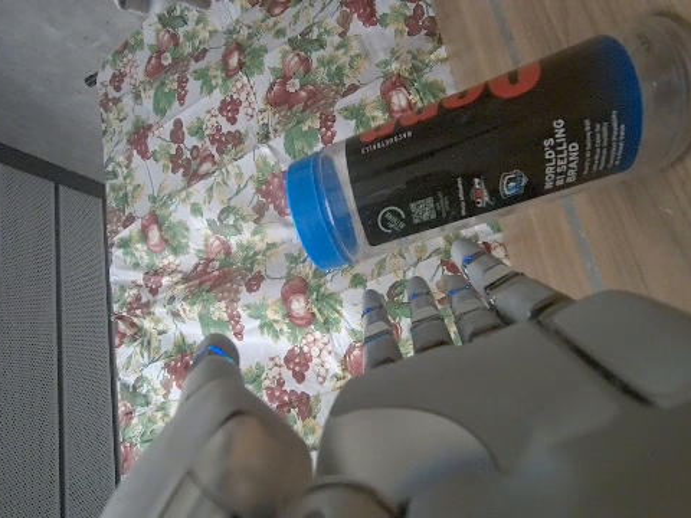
Could you work out the distance between the spot at 94,150 and the bottle at 493,130? Measure in centimetres. Leave out the unit.
167.0
Could you work out the distance between the spot at 649,243 and the spot at 89,179? Measure in centimetres. Leave out the unit.
189.4
Could you work out the distance between the spot at 48,348 and the spot at 579,52? Measure in centimetres. Leave out the unit.
158.8
Could you work out the distance between the spot at 563,30 and the spot at 15,251? Measure in centimetres. Leave out the unit.
163.6
What depth would a depth sensor at the camera report for the spot at 649,243? Measure in centimetres. Leave out the unit.
18.1
